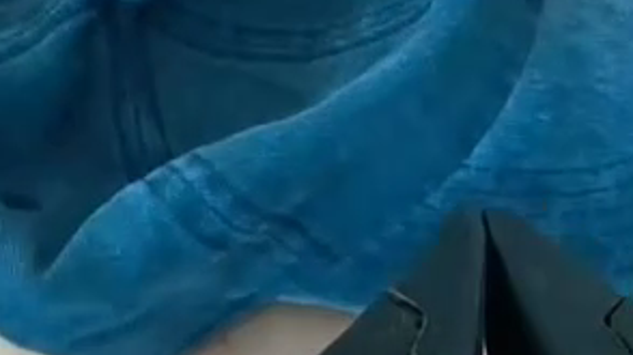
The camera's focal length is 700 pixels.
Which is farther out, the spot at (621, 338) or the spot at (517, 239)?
spot at (517, 239)
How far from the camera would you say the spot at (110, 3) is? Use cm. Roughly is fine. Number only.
19
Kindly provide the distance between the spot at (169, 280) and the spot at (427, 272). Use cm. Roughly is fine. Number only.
9
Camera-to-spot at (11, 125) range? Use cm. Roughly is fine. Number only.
17
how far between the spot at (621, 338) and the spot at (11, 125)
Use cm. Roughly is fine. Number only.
15
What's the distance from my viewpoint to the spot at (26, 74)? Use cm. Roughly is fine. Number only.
17
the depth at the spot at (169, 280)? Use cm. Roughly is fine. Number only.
16
